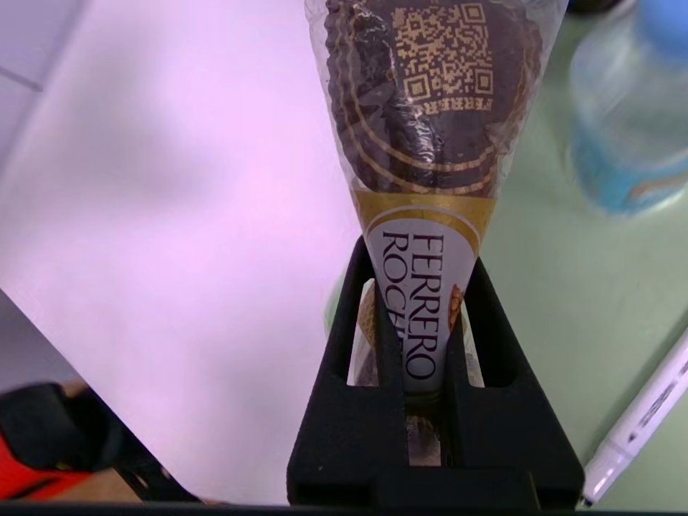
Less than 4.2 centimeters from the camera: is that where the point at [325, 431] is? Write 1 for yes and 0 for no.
0
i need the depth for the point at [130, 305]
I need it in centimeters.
Close to 43.0 centimeters.
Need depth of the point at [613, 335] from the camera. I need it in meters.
About 0.264 meters.
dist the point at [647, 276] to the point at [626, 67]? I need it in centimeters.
Estimated: 15.9 centimeters.
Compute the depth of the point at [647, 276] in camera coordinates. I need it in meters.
That's 0.261 meters.
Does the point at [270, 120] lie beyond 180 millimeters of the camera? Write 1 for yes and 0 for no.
1
